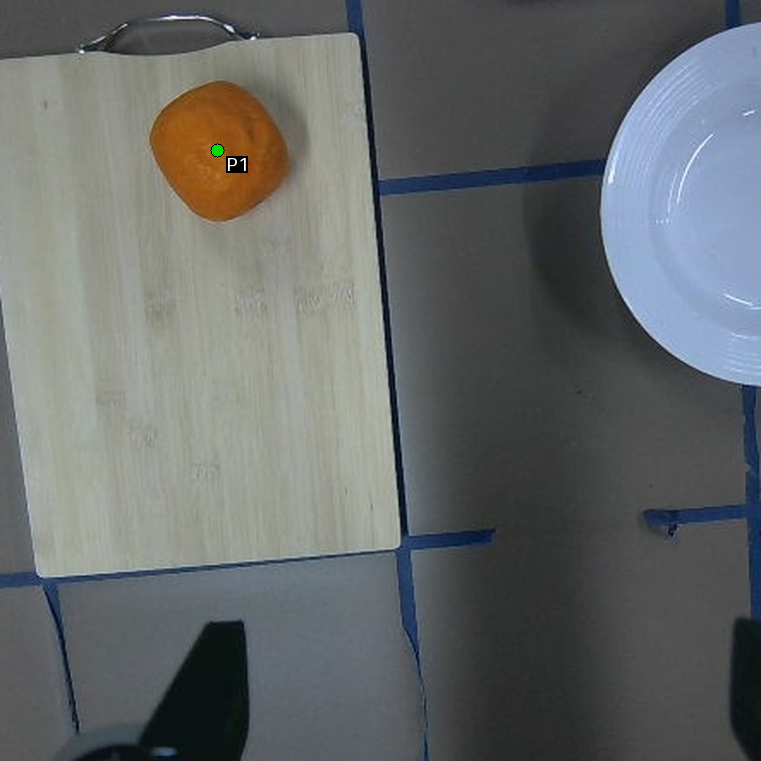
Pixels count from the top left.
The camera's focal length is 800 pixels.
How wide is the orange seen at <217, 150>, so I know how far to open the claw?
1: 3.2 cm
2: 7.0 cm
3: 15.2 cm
2
